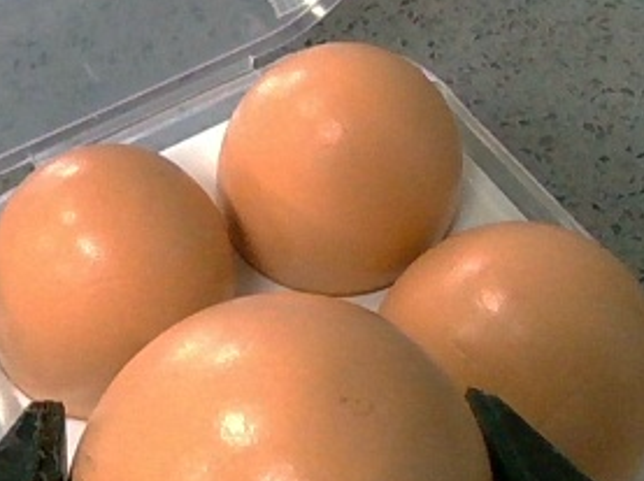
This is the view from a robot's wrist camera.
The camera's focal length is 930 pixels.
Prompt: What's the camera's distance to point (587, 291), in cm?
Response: 13.0

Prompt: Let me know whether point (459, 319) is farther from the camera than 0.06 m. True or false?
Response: true

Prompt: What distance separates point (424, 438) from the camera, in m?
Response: 0.082

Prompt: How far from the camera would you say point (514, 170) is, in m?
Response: 0.169

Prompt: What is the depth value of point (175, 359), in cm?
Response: 8.6

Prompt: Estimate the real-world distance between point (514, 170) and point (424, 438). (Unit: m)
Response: 0.094

